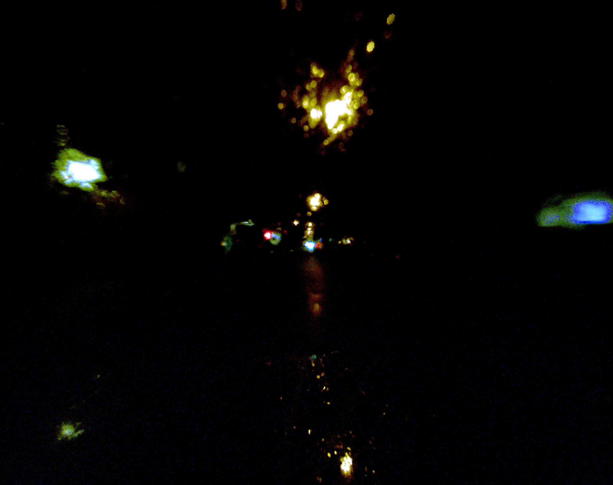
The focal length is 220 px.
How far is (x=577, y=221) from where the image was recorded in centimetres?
788

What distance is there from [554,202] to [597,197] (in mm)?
1332

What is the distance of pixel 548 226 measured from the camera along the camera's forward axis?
8424 millimetres

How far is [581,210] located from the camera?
7.77m

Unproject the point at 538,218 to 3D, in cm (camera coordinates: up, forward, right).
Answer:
(104, 846, 905)

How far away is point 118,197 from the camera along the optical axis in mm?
17555

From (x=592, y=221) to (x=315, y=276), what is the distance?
10.3 meters

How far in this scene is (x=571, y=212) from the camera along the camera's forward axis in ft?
26.4

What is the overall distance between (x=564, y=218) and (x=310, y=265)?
12.4 metres

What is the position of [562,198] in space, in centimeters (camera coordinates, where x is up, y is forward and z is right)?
(165, 769, 910)

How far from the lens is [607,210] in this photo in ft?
23.3

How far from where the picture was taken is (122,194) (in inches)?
691

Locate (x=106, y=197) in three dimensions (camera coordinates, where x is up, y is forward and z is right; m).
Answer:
(3.86, 17.56, -16.42)

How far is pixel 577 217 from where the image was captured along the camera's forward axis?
7.90m

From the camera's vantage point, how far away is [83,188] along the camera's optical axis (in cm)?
2252
